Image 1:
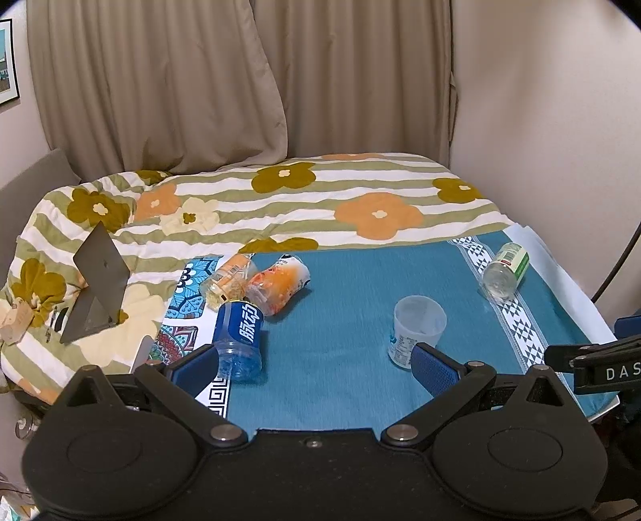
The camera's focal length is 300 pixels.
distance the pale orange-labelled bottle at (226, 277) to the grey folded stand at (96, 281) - 460mm
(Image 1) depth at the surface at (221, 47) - 970mm
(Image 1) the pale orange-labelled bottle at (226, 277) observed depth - 408mm
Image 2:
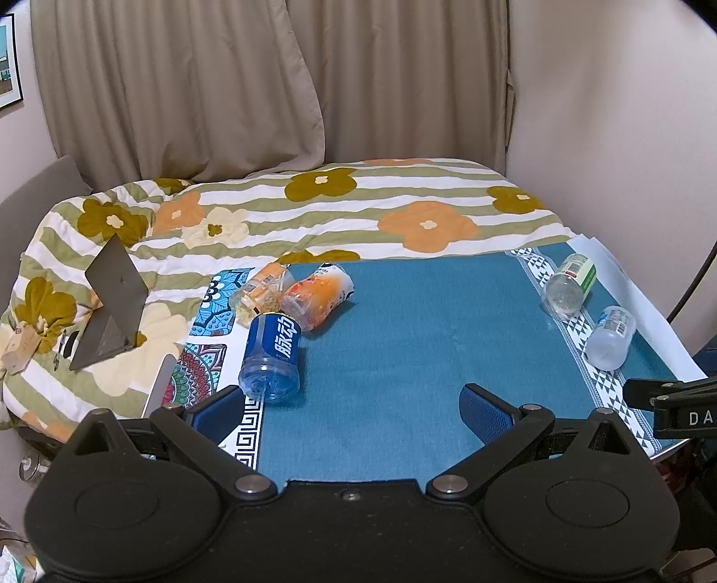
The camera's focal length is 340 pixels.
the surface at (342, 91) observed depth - 1206mm
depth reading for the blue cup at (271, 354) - 322mm
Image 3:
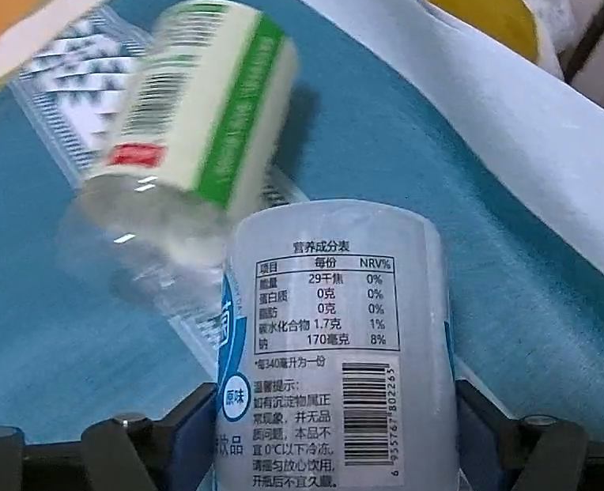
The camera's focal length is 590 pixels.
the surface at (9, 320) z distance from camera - 213mm
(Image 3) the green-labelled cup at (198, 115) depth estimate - 178mm
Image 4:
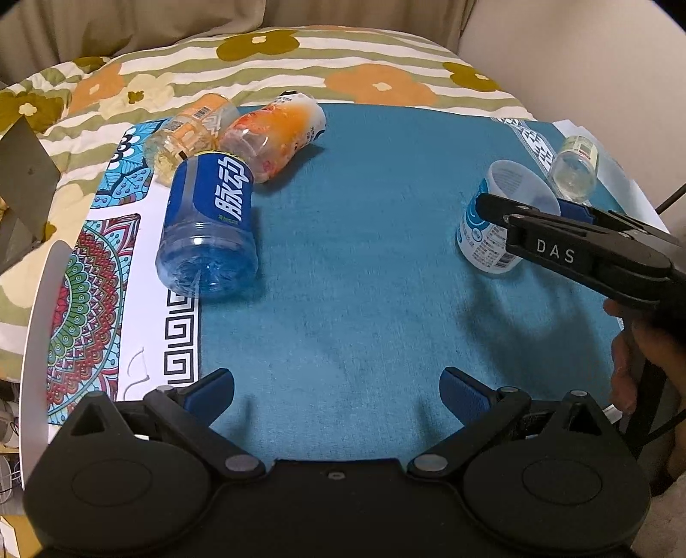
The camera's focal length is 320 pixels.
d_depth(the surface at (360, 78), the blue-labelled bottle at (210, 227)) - 525mm
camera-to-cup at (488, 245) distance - 212mm
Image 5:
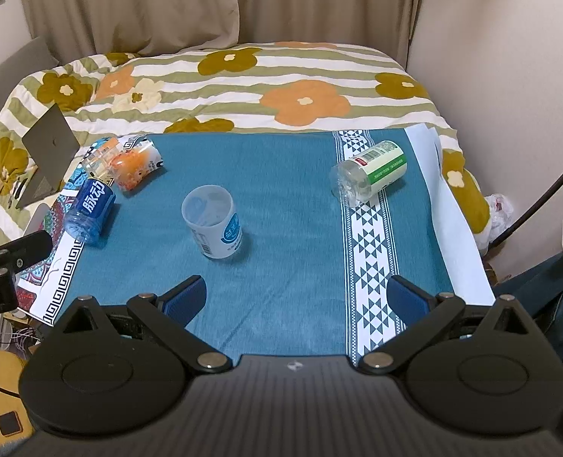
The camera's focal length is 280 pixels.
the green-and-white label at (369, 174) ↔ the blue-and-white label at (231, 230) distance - 185mm
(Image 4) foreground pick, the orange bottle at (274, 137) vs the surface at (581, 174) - the orange bottle at (274, 137)
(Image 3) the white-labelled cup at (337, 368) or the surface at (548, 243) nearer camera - the white-labelled cup at (337, 368)
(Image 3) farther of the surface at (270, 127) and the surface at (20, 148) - the surface at (20, 148)
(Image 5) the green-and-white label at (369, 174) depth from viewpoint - 342mm
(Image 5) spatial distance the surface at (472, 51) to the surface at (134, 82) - 1360mm
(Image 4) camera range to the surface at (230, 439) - 171mm
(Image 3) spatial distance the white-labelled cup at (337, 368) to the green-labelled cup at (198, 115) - 96mm
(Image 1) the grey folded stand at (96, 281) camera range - 600mm
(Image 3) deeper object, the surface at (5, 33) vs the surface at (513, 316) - the surface at (5, 33)
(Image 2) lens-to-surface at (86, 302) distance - 757mm
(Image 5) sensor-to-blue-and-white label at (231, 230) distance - 306mm
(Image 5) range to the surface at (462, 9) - 623mm
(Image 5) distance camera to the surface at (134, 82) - 997mm
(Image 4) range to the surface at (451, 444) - 67mm
